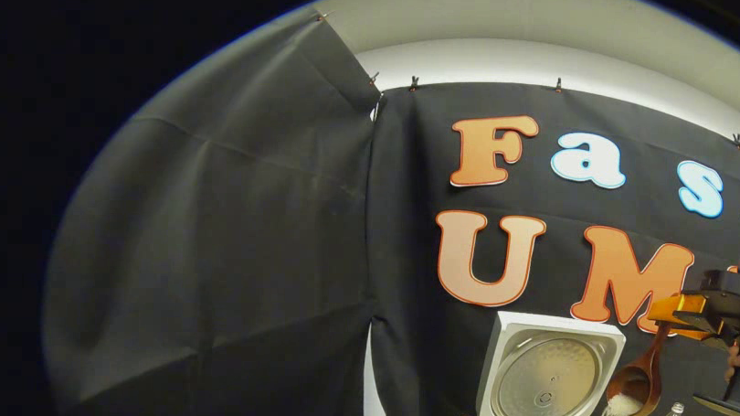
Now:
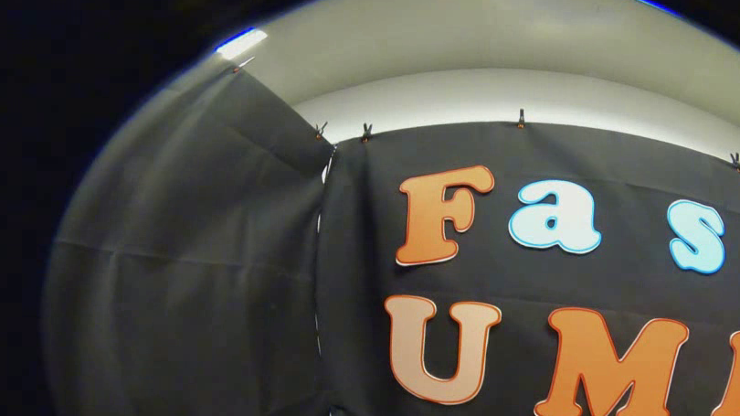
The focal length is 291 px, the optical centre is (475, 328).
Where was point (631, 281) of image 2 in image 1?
[648, 213]
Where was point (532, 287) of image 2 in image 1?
[569, 209]
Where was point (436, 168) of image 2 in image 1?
[486, 114]
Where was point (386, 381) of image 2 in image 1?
[430, 291]
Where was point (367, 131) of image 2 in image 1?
[415, 82]
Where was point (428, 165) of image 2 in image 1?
[476, 112]
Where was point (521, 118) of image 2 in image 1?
[558, 84]
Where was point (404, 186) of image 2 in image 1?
[457, 125]
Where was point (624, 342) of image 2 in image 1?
[644, 257]
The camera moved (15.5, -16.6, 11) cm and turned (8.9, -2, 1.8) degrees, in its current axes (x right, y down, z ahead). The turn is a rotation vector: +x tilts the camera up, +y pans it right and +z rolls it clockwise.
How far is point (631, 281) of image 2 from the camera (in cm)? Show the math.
In image 1: (648, 213)
Lens distortion: too large to triangulate
Depth by eye ~ 62.0 cm
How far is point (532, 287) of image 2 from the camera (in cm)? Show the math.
In image 1: (569, 209)
Lens distortion: too large to triangulate
Depth by eye ~ 67.2 cm
